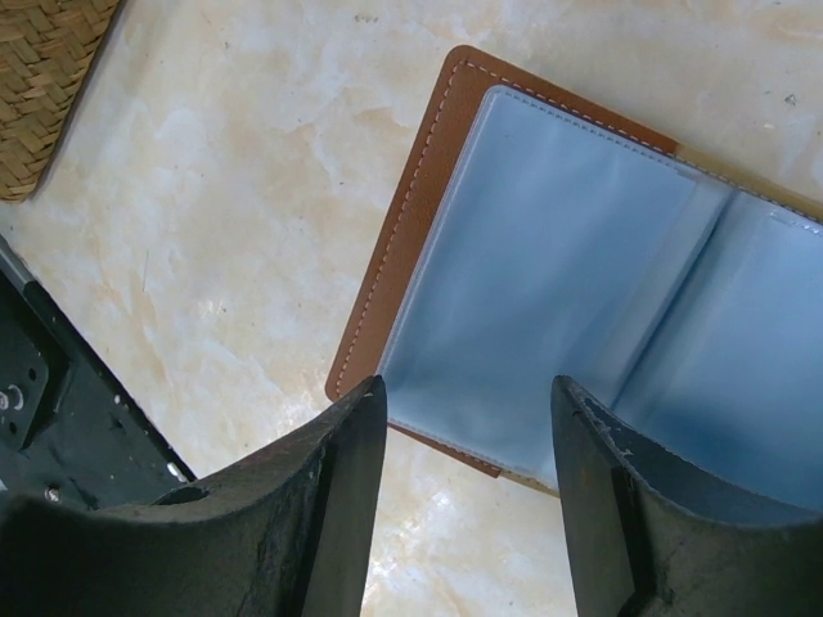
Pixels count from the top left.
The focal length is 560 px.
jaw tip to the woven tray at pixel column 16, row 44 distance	20.8 centimetres
